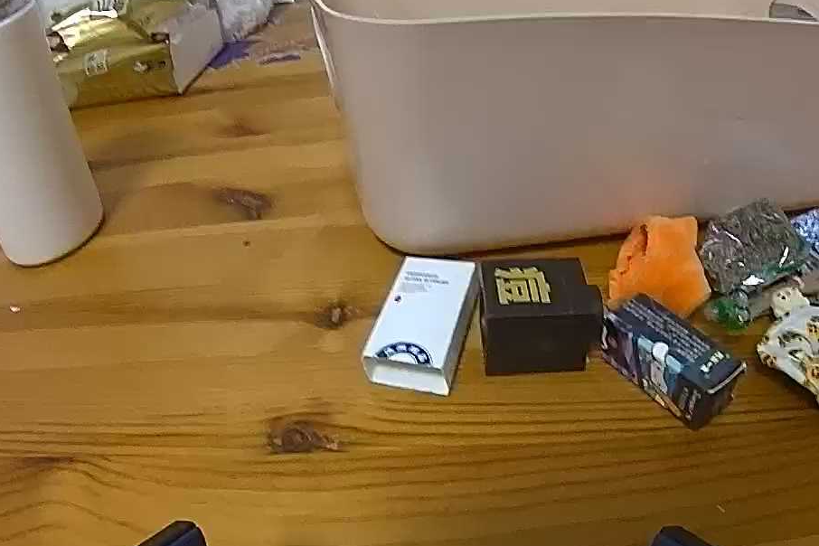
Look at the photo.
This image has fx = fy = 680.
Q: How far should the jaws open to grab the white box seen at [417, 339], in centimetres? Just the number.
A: 3.5
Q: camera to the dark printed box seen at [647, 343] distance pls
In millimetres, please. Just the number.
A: 237
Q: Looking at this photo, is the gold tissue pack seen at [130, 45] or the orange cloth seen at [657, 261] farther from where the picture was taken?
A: gold tissue pack
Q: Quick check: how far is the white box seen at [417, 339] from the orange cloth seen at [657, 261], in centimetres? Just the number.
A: 10.1
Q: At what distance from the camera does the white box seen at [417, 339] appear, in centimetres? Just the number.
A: 25.4
